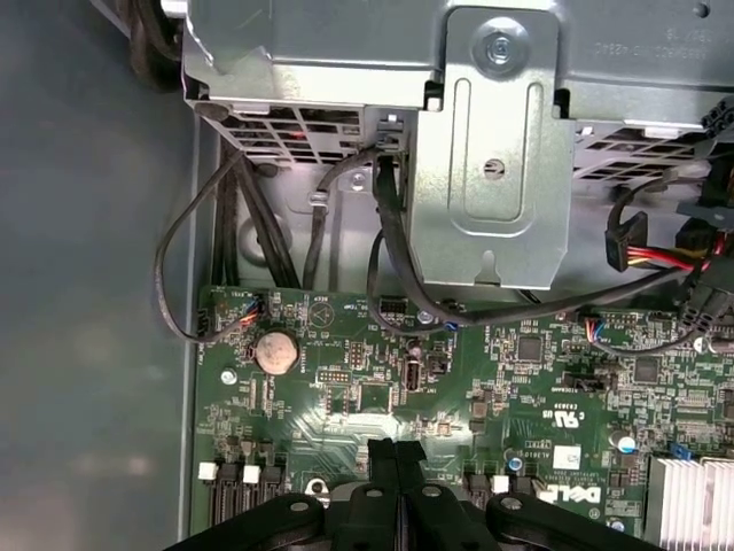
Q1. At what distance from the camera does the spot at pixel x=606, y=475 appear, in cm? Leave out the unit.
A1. 22.2

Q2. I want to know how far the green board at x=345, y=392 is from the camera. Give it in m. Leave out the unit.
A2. 0.222

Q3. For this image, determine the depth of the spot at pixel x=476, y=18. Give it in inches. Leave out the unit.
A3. 5.3

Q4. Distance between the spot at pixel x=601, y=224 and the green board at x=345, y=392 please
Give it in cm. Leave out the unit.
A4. 15.7

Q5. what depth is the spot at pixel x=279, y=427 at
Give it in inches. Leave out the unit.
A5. 8.8

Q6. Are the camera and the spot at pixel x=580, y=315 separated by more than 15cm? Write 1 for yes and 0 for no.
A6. 1

